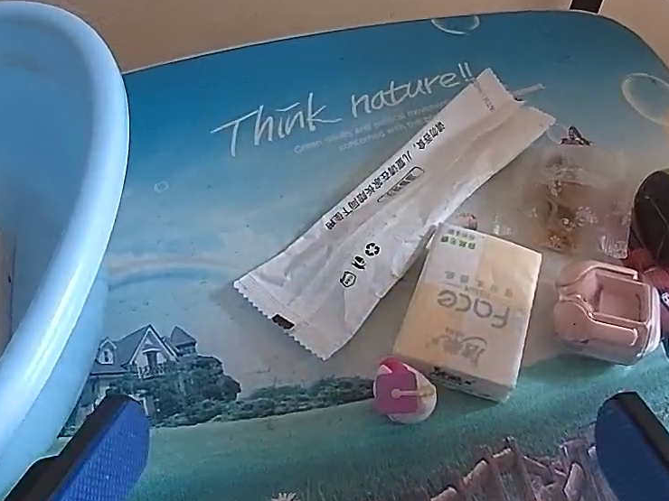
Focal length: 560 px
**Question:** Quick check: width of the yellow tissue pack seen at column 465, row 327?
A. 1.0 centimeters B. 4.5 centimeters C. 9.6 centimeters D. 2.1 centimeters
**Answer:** B

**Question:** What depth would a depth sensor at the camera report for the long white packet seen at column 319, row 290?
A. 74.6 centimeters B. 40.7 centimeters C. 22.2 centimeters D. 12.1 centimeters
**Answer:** C

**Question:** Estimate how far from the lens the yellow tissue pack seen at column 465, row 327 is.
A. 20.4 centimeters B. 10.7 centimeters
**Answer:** A

